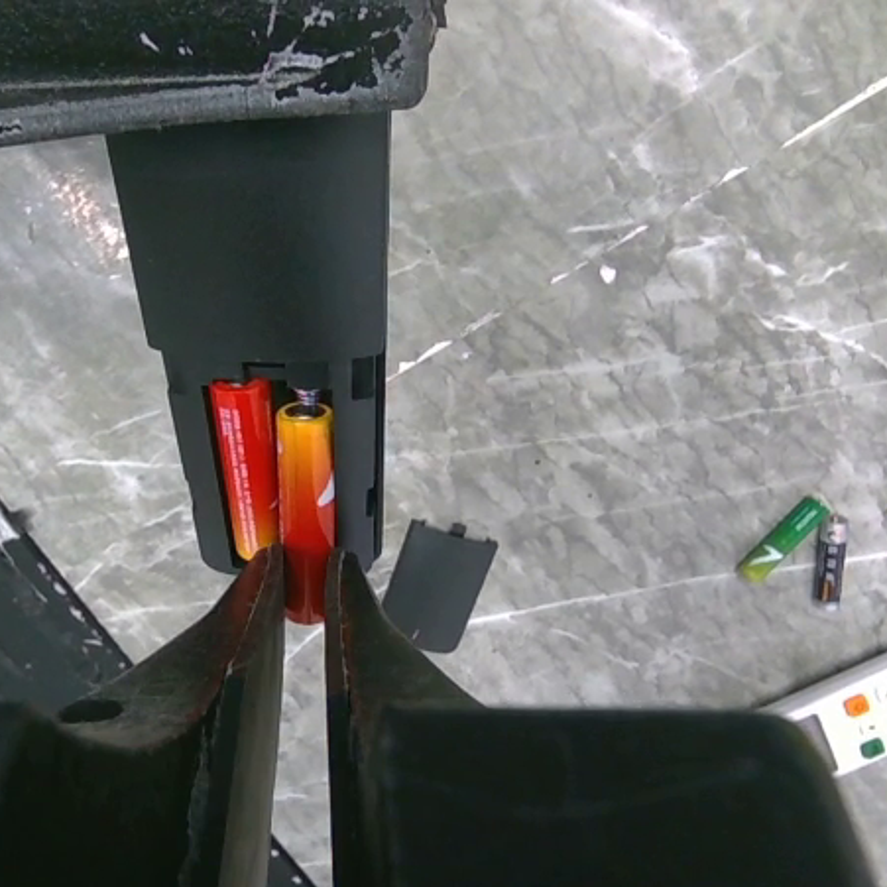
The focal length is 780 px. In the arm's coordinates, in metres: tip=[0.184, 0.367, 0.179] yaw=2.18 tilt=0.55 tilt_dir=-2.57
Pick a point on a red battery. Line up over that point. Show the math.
Red battery: at (240, 482)
Going straight down, the gripper lands at: (305, 563)
Error right in the image ≈ -0.010 m
Error up in the image ≈ 0.018 m
Image right, in the arm's axes = (cos(yaw), sin(yaw)) = (cos(2.18), sin(2.18)) = (-0.572, 0.820)
Image up, in the arm's axes = (-sin(yaw), cos(yaw)) = (-0.820, -0.572)
Move = error right × image right + error up × image up = -0.010 × (-0.572, 0.820) + 0.018 × (-0.820, -0.572) = (-0.009, -0.018) m
Target = tip + move = (0.184, 0.367) + (-0.009, -0.018) = (0.175, 0.349) m
Distance to move = √((-0.009)² + (-0.018)²) = 0.02012 m
Already lined up (within 0.02 m)? 0.02012 ≥ 0.02, so no
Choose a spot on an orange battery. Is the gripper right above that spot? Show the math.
Orange battery: at (305, 482)
Going straight down, the gripper lands at: (305, 563)
Error right in the image ≈ 0.000 m
Error up in the image ≈ 0.018 m
Image right, in the arm's axes = (cos(yaw), sin(yaw)) = (cos(2.18), sin(2.18)) = (-0.572, 0.820)
Image up, in the arm's axes = (-sin(yaw), cos(yaw)) = (-0.820, -0.572)
Move = error right × image right + error up × image up = 0.000 × (-0.572, 0.820) + 0.018 × (-0.820, -0.572) = (-0.015, -0.010) m
Target = tip + move = (0.184, 0.367) + (-0.015, -0.010) = (0.169, 0.357) m
Distance to move = √((-0.015)² + (-0.010)²) = 0.018 m
Lined up (within 0.02 m)? 0.018 < 0.02, so yes
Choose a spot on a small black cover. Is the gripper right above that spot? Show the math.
Small black cover: at (437, 585)
Going straight down, the gripper lands at: (305, 563)
Error right in the image ≈ 0.052 m
Error up in the image ≈ -0.090 m
Image right, in the arm's axes = (cos(yaw), sin(yaw)) = (cos(2.18), sin(2.18)) = (-0.572, 0.820)
Image up, in the arm's axes = (-sin(yaw), cos(yaw)) = (-0.820, -0.572)
Move = error right × image right + error up × image up = 0.052 × (-0.572, 0.820) + (-0.090) × (-0.820, -0.572) = (0.044, 0.094) m
Target = tip + move = (0.184, 0.367) + (0.044, 0.094) = (0.228, 0.461) m
Distance to move = √(0.044² + 0.094²) = 0.104 m
Lined up (within 0.02 m)? 0.104 ≥ 0.02, so no
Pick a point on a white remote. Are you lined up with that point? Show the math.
White remote: at (870, 703)
Going straight down, the gripper lands at: (305, 563)
Error right in the image ≈ 0.242 m
Error up in the image ≈ -0.142 m
Image right, in the arm's axes = (cos(yaw), sin(yaw)) = (cos(2.18), sin(2.18)) = (-0.572, 0.820)
Image up, in the arm's axes = (-sin(yaw), cos(yaw)) = (-0.820, -0.572)
Move = error right × image right + error up × image up = 0.242 × (-0.572, 0.820) + (-0.142) × (-0.820, -0.572) = (-0.022, 0.280) m
Target = tip + move = (0.184, 0.367) + (-0.022, 0.280) = (0.162, 0.647) m
Distance to move = √((-0.022)² + 0.280²) = 0.281 m
Lined up (within 0.02 m)? 0.281 ≥ 0.02, so no
